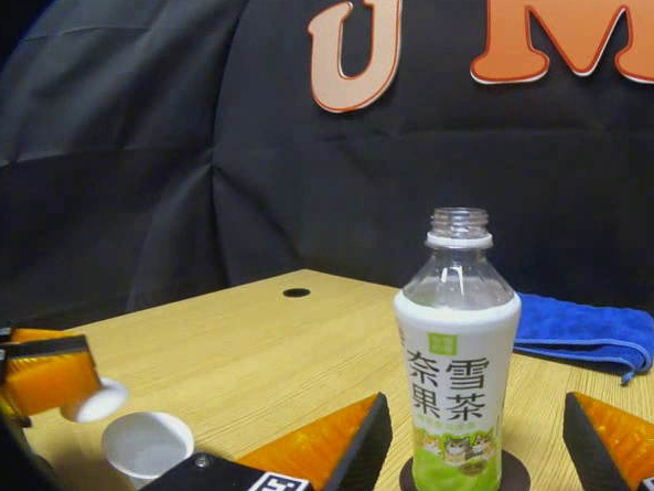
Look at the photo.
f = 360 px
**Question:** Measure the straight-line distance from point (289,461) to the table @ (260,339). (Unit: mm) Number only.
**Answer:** 427

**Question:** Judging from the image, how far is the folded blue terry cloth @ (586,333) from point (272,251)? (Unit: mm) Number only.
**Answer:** 759

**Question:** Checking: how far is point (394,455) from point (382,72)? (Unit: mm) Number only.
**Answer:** 631

